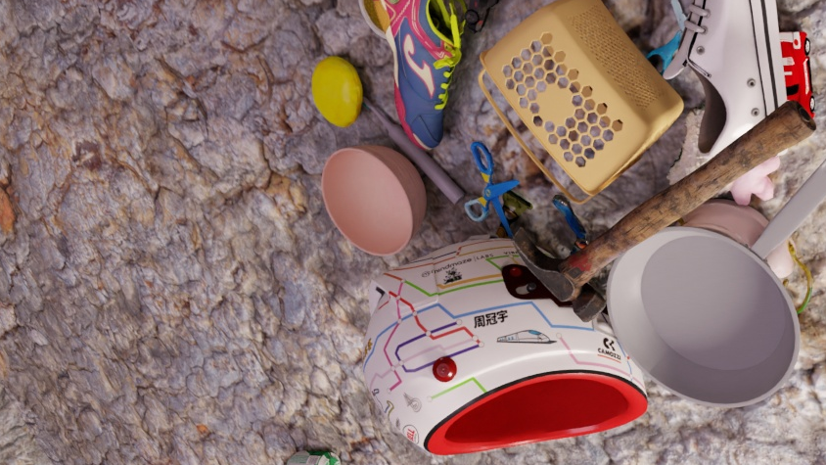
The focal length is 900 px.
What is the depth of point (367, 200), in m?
1.137
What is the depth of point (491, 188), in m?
1.088
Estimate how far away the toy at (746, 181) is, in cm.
90.0
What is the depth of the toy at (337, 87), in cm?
117.2
